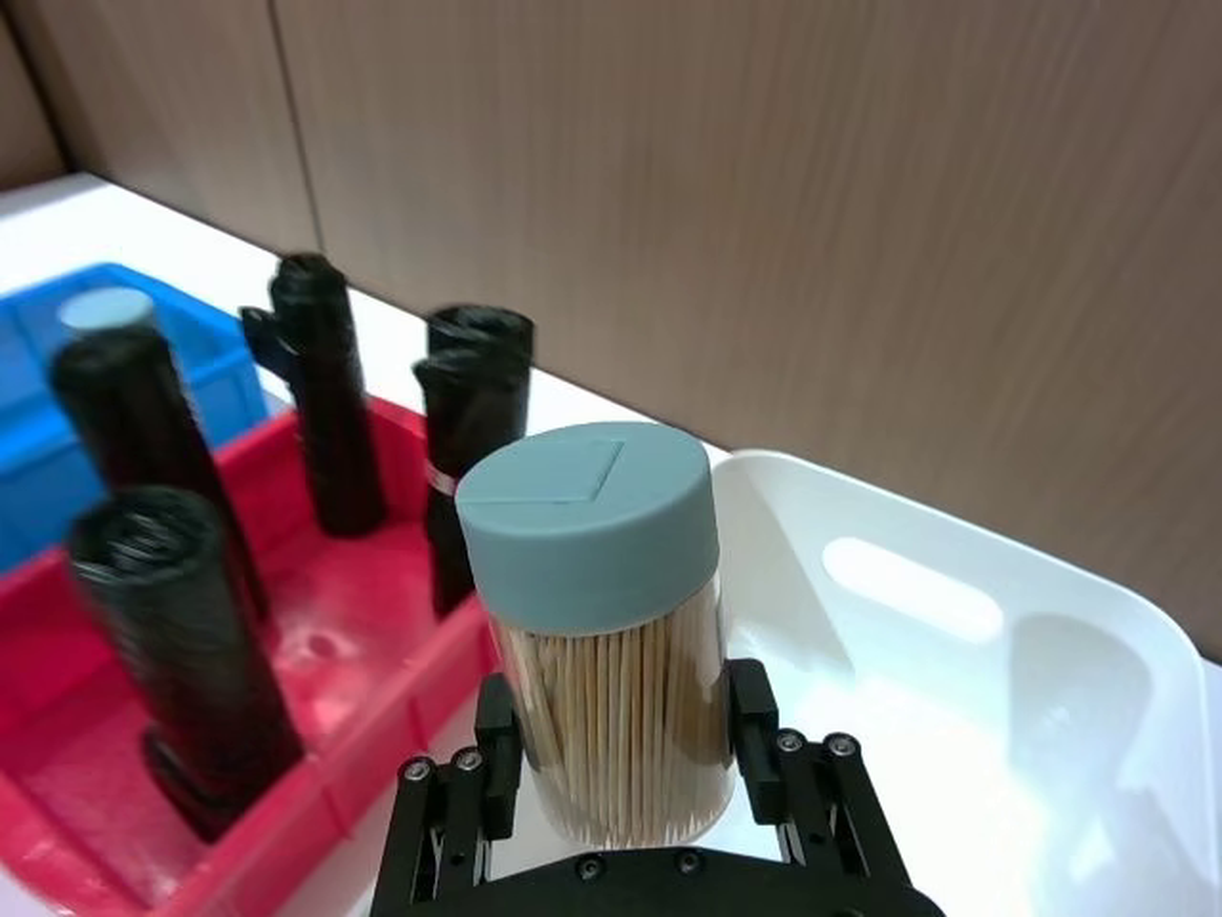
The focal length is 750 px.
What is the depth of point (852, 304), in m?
0.417
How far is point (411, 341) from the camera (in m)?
0.607
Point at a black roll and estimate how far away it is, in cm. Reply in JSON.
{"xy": [146, 554], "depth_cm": 21.4}
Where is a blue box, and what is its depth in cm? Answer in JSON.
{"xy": [48, 482], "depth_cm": 38.8}
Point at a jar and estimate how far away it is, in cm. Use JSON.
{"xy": [587, 520], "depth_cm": 11.8}
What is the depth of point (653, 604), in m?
0.123
